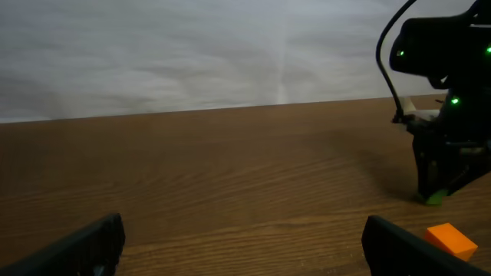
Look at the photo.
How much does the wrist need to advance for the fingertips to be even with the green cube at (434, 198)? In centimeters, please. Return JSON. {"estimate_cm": 21.2}
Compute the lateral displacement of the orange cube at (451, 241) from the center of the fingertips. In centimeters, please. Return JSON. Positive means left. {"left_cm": -18.4}
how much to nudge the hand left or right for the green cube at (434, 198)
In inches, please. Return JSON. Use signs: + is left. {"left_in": -10.6}
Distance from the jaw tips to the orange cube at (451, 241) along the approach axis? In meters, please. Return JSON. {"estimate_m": 0.090}
